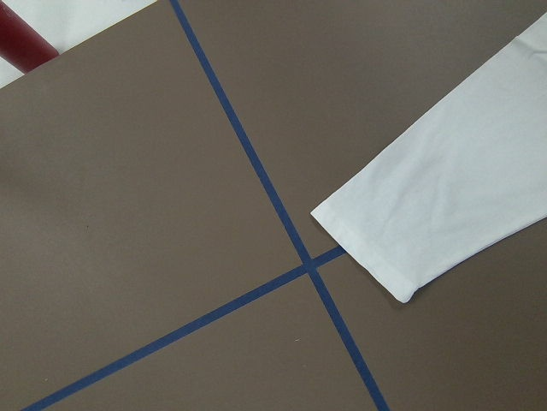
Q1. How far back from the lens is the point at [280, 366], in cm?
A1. I'd estimate 40.0 cm.

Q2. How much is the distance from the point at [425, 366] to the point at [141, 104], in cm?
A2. Looks like 43.1 cm.

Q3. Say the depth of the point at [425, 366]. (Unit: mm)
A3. It's about 380 mm away.

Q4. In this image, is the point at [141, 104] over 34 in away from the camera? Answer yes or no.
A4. no

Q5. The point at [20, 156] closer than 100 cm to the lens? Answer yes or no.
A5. yes

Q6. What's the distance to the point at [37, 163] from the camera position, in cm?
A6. Around 49.6 cm.

